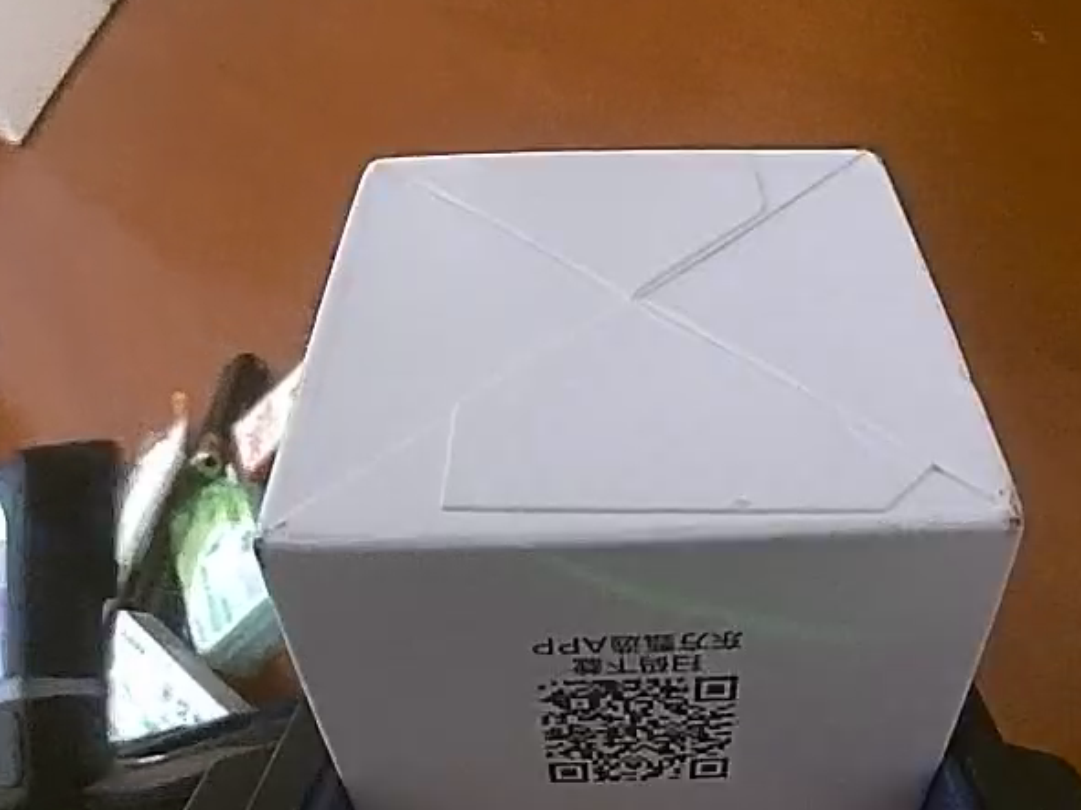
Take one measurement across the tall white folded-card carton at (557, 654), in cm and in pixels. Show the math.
Real span: about 5.5 cm
Endpoints: (293, 660), (985, 646)
Apparent span = sqrt((985 - 293)^2 + (660 - 646)^2) = 692 px
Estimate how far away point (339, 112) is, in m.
0.55
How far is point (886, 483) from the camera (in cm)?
8.1
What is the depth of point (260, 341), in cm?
50.2
